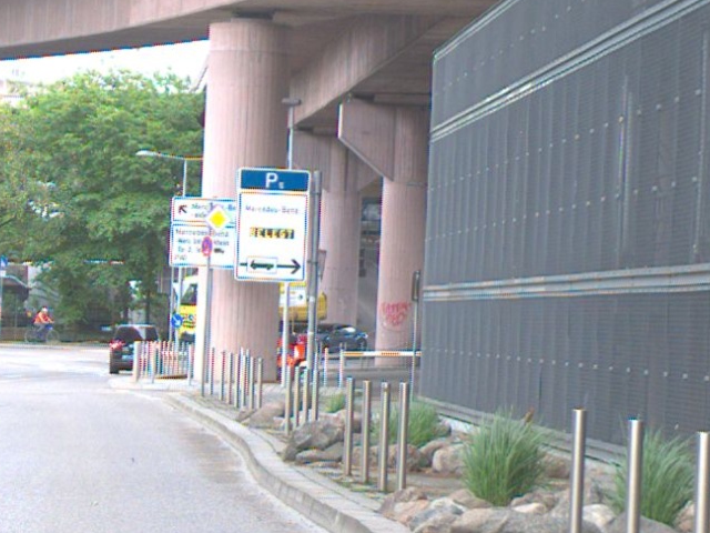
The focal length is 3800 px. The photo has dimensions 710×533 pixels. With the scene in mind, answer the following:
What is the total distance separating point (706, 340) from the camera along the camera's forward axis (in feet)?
119

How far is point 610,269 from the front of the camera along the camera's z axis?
142 feet

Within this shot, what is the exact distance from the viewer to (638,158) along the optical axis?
41.6 meters

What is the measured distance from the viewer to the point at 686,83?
38.4 m

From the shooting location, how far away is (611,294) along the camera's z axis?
1700 inches
